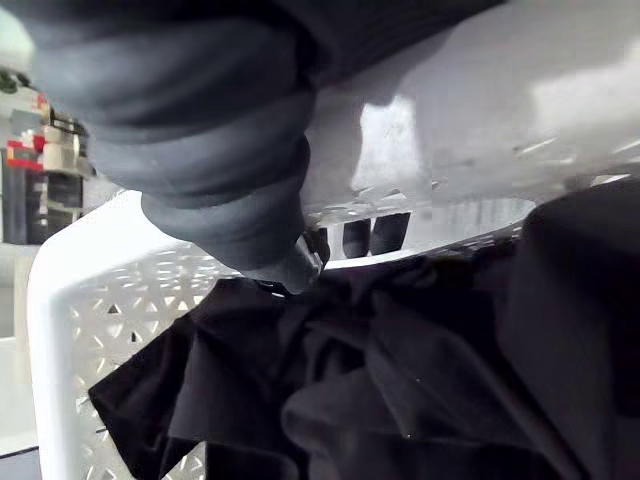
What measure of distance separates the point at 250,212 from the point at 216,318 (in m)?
0.11

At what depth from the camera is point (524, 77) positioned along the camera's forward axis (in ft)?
0.17

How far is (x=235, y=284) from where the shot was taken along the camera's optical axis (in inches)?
6.54

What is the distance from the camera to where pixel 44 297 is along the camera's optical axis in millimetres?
133

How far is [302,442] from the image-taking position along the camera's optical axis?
0.14 meters

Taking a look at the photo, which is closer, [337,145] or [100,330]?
[337,145]

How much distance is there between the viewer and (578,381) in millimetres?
87

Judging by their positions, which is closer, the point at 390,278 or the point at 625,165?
the point at 625,165

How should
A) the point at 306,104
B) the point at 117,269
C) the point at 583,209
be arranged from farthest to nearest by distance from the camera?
the point at 117,269 > the point at 583,209 > the point at 306,104

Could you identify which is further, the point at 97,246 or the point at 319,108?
the point at 97,246

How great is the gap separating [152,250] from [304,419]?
9.8 cm

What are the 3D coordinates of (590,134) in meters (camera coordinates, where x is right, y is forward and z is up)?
(0.052, 0.055, 0.022)

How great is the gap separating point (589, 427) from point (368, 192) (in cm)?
9.2

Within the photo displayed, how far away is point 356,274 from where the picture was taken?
164 millimetres

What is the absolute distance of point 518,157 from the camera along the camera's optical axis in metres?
0.06

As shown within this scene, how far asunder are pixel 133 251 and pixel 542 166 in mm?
117

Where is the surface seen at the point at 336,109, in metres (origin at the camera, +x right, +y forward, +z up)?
(0.005, 0.065, 0.030)

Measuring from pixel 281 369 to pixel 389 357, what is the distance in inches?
2.17

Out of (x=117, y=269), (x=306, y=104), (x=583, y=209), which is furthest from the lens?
(x=117, y=269)

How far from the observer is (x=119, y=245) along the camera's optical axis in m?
0.10

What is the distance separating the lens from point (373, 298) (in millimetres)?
152

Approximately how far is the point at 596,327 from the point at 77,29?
0.428 feet

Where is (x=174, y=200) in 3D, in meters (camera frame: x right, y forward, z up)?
(-0.026, 0.057, 0.010)
